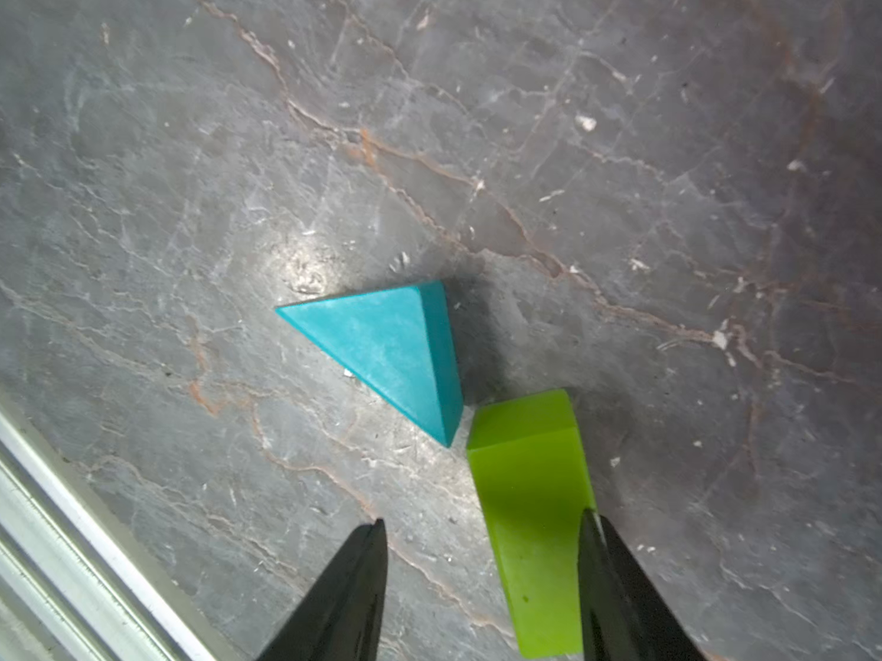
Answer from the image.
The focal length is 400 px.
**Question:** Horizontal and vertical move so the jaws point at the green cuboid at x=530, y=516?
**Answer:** The planar move that aligns the end effector with the green cuboid at x=530, y=516 is 0.4 in right and 0.1 in up.

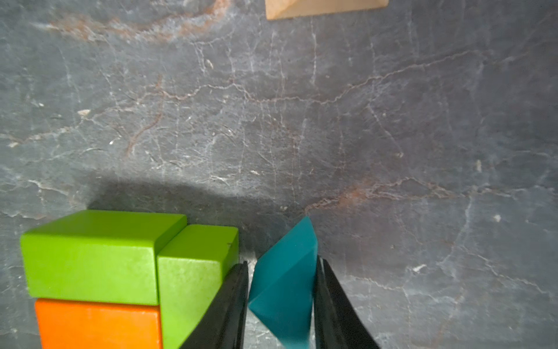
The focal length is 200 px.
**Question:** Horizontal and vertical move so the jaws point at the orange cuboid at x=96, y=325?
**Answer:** The planar move that aligns the end effector with the orange cuboid at x=96, y=325 is 3.5 in left and 0.6 in down.

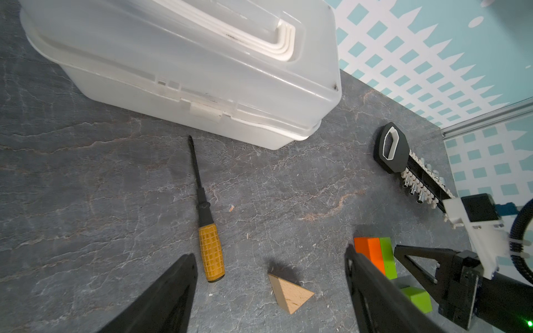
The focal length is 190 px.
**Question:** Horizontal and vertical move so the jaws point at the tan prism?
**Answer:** The planar move that aligns the end effector with the tan prism is 1.1 in right and 5.6 in down.

